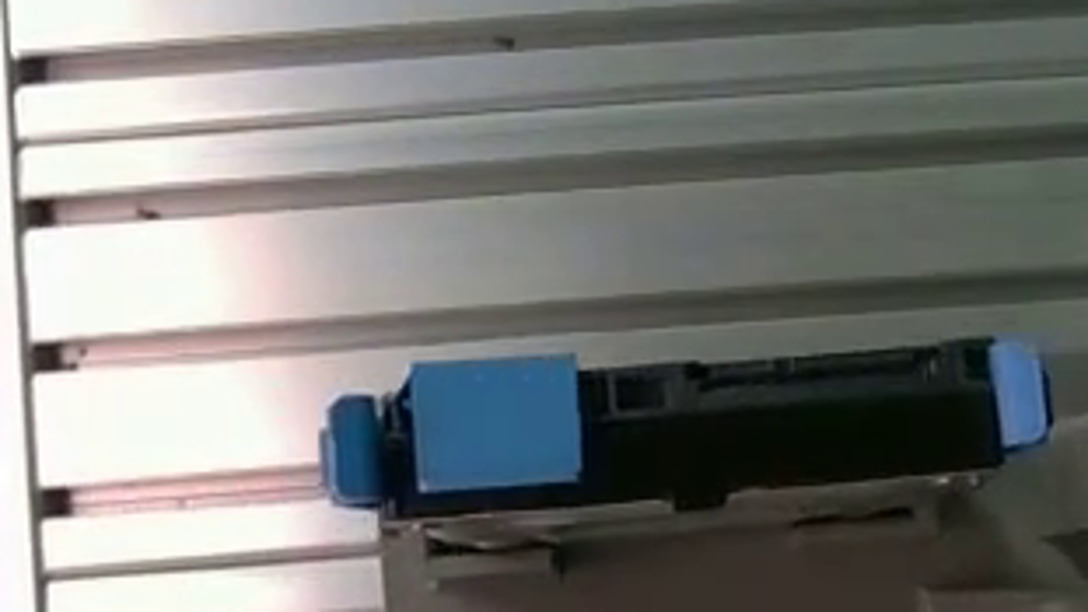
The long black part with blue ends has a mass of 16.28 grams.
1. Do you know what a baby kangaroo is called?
A baby kangaroo is called a joey.
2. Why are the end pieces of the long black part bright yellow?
They're blue, not yellow.
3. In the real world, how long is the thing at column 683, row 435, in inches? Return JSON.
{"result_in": 4.4}
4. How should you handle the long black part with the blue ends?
Grip gently and keep it level.
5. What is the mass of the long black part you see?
The long black part has a mass of 16.28 grams.
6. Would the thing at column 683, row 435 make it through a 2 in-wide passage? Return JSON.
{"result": true}
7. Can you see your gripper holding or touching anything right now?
No, I can't see any gripper fingers in view, so I can't see anything being held or touched.
